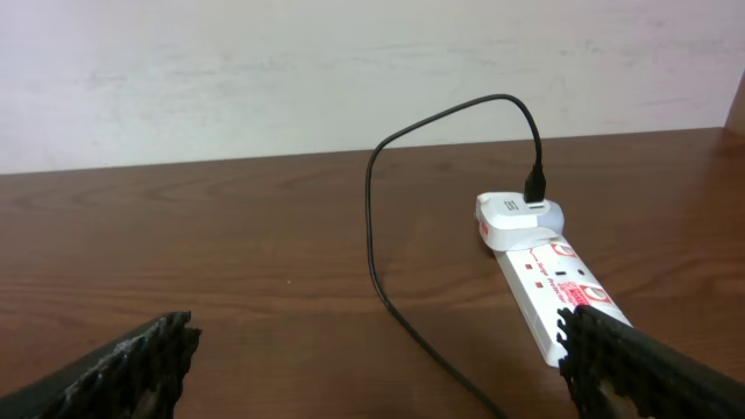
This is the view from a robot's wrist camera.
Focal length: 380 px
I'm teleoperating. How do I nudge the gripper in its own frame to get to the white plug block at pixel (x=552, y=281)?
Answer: 14 cm right, 10 cm down, 17 cm forward
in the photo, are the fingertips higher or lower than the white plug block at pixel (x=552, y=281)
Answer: lower
